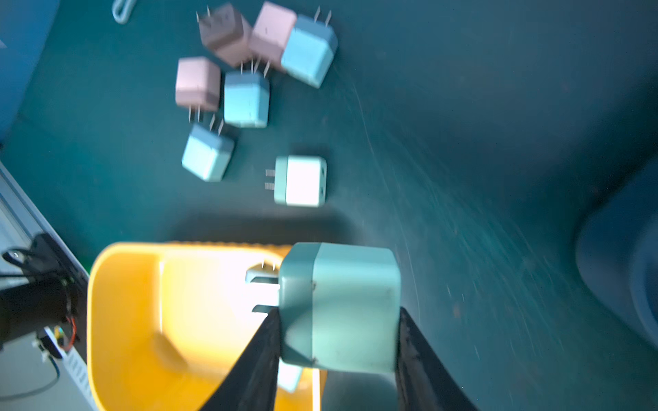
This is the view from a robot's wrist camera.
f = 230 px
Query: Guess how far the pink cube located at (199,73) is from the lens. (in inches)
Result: 9.7 inches
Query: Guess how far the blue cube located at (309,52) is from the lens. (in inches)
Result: 8.4 inches
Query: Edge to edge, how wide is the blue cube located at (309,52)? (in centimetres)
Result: 4.4 centimetres
